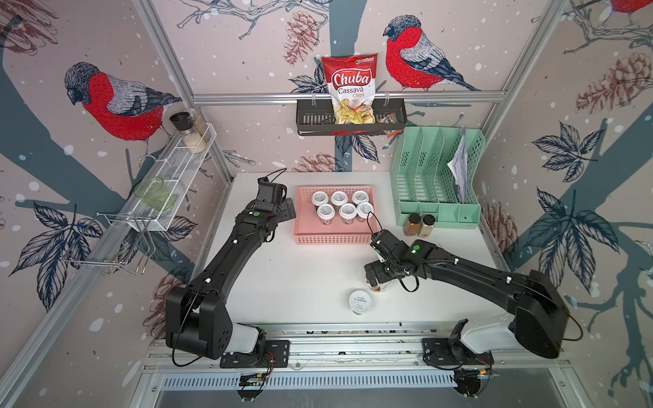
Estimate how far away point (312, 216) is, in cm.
107.6
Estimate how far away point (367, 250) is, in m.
0.975
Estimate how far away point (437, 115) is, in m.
1.053
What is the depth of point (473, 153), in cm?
105.9
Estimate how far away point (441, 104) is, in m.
1.014
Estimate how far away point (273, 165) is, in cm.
124.0
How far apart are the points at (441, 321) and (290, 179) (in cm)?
86.2
